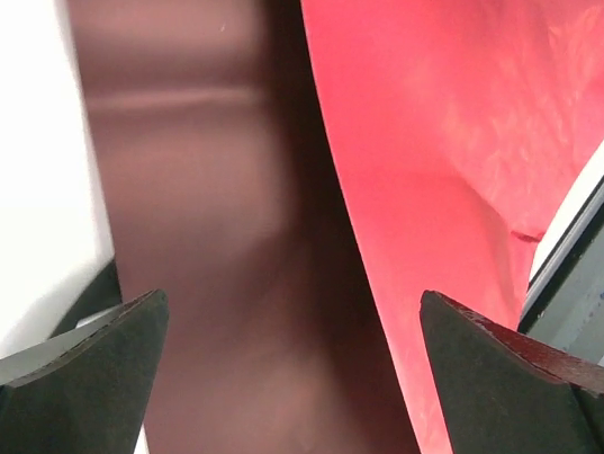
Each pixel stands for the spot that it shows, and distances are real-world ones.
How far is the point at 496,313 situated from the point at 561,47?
0.164 meters

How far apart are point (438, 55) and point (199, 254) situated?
5.80 inches

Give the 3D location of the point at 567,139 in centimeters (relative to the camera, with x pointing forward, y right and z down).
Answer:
(29.4, 17.5, -5.8)

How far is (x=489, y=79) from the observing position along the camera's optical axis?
244 millimetres

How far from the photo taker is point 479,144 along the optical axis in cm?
25.2

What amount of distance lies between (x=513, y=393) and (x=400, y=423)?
0.863 ft

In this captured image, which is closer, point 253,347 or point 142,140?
point 142,140

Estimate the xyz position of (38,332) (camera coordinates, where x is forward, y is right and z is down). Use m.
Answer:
(0.182, -0.111, 0.045)

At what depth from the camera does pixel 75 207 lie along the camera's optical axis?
17.3 centimetres

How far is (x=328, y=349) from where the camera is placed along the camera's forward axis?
26.1cm

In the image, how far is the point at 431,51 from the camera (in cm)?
21.2

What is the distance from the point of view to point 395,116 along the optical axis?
0.205m

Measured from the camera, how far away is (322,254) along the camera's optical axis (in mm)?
236

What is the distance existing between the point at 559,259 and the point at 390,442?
193 mm

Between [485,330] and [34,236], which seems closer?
[485,330]

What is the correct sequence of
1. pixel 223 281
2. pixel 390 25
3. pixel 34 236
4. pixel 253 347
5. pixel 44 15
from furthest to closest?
1. pixel 253 347
2. pixel 223 281
3. pixel 390 25
4. pixel 34 236
5. pixel 44 15

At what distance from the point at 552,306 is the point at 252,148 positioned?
11.59 inches

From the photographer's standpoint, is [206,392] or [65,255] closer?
[65,255]

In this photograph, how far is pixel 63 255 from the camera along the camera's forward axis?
0.177 m

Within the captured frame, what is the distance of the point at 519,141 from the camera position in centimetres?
27.2

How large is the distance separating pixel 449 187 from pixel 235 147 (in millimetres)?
116

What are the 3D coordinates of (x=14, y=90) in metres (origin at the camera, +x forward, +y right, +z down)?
(0.152, -0.099, -0.047)

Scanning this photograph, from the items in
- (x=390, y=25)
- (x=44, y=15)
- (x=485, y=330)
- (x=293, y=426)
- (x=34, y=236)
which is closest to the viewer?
(x=485, y=330)
